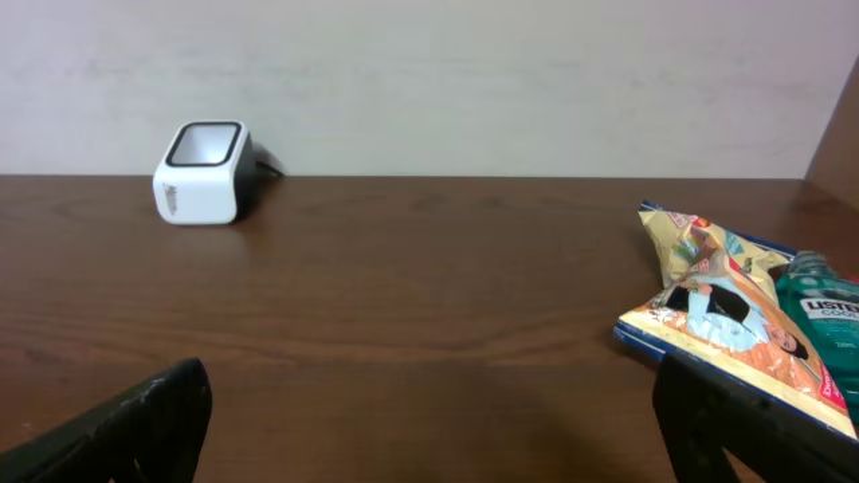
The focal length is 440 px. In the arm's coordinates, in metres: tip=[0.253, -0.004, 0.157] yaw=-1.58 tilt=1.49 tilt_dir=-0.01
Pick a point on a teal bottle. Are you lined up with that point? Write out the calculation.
Teal bottle: at (819, 297)
Going straight down, the gripper lands: below the image
Offset right in the image: about 0.310 m
Offset up in the image: about 0.214 m
Image right, in the arm's axes = (cos(yaw), sin(yaw)) = (cos(-1.58), sin(-1.58)) = (-0.009, -1.000)
Image up, in the arm's axes = (-sin(yaw), cos(yaw)) = (1.000, -0.009)
Move = offset right * image right + offset up * image up = 0.310 * (-0.009, -1.000) + 0.214 * (1.000, -0.009) = (0.211, -0.312) m
New position = tip + move = (0.253, -0.004) + (0.211, -0.312) = (0.464, -0.316) m
Distance to move = sqrt(0.211^2 + (-0.312)^2) = 0.377 m
Lined up (within 0.02 m)? 0.377 >= 0.02, so no
